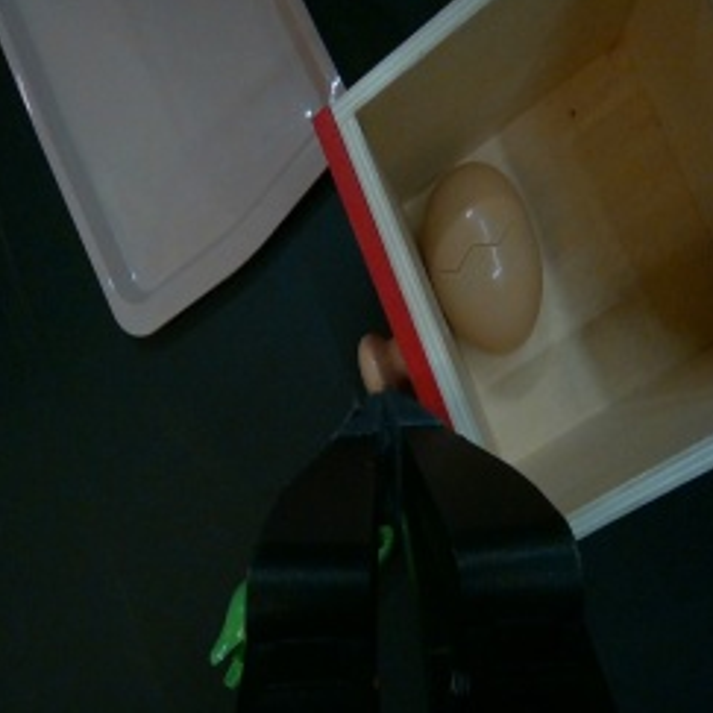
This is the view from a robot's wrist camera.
From the viewpoint of this photo, the point at (4, 256) is twenty-nine centimetres away.
From the viewpoint of this photo, the point at (338, 27) is twenty-five centimetres away.
From the viewpoint of this photo, the point at (98, 676) is twenty-six centimetres away.
From the viewpoint of this photo, the point at (274, 646) is seven centimetres away.
From the viewpoint of this photo, the point at (83, 259) is twenty-eight centimetres away.
From the viewpoint of this photo, the point at (415, 209) is twenty-two centimetres away.
